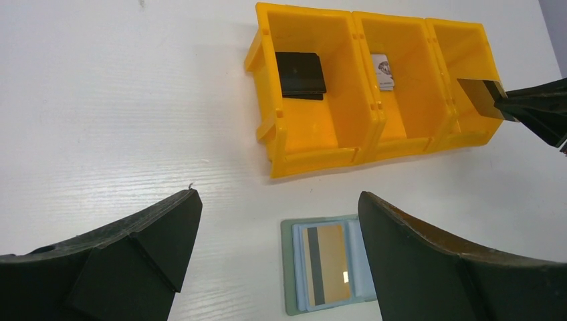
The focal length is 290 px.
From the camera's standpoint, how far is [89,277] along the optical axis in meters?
0.07

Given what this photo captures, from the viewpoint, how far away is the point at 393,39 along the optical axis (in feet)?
1.30

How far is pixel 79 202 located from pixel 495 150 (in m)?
0.61

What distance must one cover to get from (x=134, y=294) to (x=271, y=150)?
0.24 metres

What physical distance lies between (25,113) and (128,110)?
3.40 inches

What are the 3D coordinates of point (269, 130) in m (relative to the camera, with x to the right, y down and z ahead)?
(-0.018, -0.035, 0.297)

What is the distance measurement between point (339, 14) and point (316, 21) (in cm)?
2.7

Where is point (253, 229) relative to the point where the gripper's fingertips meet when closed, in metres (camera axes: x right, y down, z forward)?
(-0.033, 0.056, 0.176)

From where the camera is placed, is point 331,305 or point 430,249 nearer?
point 430,249

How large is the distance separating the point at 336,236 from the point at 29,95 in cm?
35.4

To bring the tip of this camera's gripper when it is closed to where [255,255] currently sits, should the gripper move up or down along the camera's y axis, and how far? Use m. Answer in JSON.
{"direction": "down", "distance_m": 0.084}

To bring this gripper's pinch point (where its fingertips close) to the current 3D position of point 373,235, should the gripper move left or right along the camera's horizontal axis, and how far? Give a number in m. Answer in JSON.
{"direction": "right", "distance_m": 0.041}

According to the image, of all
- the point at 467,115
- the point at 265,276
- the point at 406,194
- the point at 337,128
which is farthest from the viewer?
the point at 467,115

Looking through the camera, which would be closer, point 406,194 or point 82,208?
point 82,208

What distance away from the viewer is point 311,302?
327mm

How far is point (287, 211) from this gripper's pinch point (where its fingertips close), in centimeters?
19.8

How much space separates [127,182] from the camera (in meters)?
0.29

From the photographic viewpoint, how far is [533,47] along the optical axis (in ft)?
2.01

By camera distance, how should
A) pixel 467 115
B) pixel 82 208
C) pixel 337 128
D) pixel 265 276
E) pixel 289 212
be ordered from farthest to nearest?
pixel 467 115 > pixel 337 128 > pixel 289 212 > pixel 265 276 > pixel 82 208

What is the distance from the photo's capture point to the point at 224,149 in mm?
332

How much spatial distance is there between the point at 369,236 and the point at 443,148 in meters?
0.34

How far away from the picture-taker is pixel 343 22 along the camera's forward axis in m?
0.33

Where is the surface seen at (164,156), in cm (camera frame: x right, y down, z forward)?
(-13.1, -0.8, 30.8)

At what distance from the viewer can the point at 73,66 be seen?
294 millimetres

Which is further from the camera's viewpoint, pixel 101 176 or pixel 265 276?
pixel 265 276

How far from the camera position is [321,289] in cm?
33.4

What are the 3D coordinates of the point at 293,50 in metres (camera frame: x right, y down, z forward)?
(0.008, -0.146, 0.373)
